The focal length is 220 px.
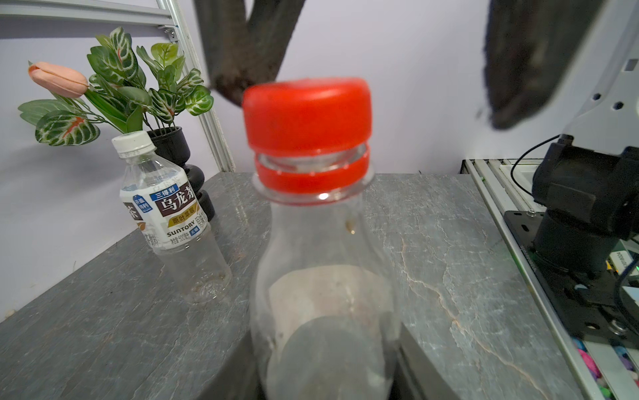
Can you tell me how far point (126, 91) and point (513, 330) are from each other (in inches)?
21.70

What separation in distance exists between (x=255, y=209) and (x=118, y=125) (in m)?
0.257

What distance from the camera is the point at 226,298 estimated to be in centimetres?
31.0

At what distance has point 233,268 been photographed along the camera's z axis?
0.355 m

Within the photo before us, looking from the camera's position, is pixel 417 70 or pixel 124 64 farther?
pixel 417 70

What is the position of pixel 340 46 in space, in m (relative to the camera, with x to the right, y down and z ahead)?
(0.042, -0.320, 0.511)

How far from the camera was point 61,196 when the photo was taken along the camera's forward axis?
413 mm

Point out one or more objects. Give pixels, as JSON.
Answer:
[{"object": "bottle", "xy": [325, 277]}]

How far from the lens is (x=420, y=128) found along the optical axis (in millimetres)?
552

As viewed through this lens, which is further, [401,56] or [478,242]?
[401,56]

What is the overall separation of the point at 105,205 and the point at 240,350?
60.1 cm

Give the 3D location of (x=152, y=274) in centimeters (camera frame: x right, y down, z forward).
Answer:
(-28.0, 11.9, 37.0)

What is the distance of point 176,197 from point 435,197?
1.401 feet

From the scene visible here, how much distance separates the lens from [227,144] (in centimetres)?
72.1

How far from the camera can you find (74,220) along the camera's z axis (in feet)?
1.414

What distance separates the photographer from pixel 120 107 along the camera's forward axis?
1.067 feet

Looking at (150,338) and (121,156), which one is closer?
(121,156)

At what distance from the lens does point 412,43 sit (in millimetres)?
476
